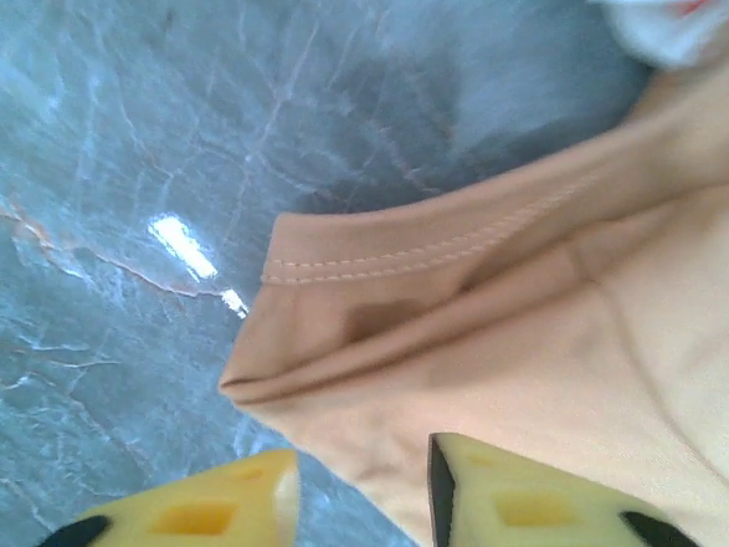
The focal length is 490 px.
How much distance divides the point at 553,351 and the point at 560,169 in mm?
39

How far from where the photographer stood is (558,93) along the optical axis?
9.9 centimetres

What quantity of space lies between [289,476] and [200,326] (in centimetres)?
5.3

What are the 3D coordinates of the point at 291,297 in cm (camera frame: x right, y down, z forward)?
(-1.7, 0.6, 11.3)

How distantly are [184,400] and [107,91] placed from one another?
7.4 cm

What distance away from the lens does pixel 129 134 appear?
0.10m

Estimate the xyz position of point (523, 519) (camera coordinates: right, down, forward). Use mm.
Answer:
(21, 32, 64)

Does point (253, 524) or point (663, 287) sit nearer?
point (253, 524)

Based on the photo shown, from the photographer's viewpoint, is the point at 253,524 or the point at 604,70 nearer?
the point at 253,524

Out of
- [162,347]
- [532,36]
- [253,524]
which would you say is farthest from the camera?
[162,347]

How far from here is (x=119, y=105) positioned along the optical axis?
0.10 m

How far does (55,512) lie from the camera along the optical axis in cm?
13.5

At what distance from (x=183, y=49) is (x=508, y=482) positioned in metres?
0.10

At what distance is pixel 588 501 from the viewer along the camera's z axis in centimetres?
6.2

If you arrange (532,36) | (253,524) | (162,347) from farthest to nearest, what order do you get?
(162,347) → (532,36) → (253,524)

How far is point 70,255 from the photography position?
0.369 ft

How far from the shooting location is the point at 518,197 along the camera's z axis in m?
0.10

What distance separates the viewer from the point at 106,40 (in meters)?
0.10

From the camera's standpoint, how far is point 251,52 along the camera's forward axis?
99mm

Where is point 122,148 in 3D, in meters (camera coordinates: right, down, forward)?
(-0.053, -0.027, 0.105)

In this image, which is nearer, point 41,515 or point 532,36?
point 532,36

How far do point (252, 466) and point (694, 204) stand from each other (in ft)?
0.33

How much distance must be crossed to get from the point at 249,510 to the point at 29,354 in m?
0.09
